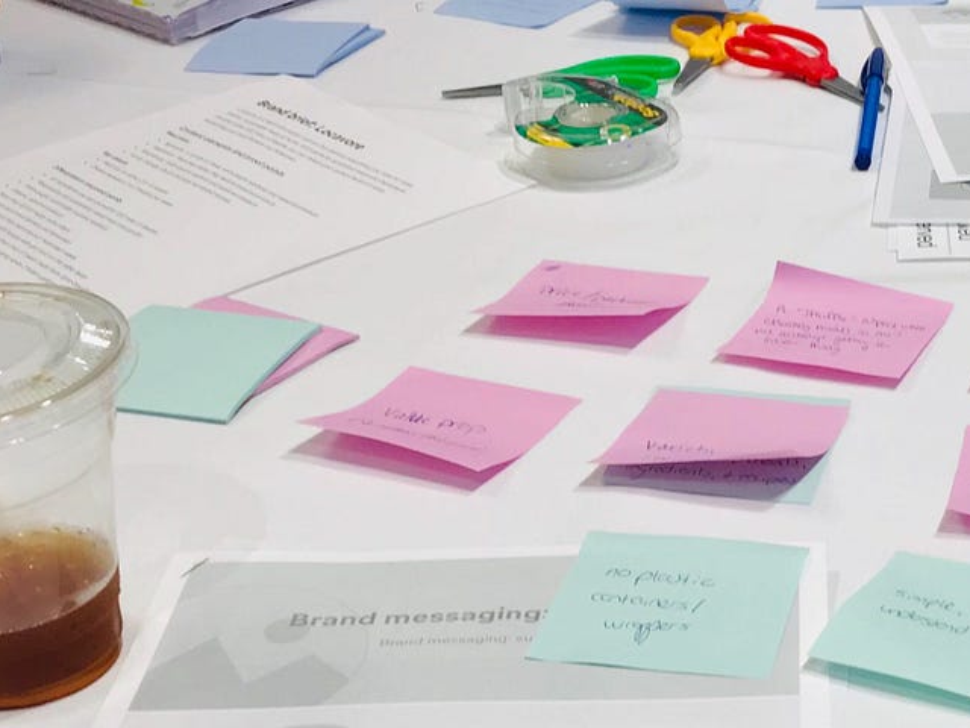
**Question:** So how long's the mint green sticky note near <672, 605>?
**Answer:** Around 7.3 cm.

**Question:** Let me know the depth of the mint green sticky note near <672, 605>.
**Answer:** Around 73.7 cm.

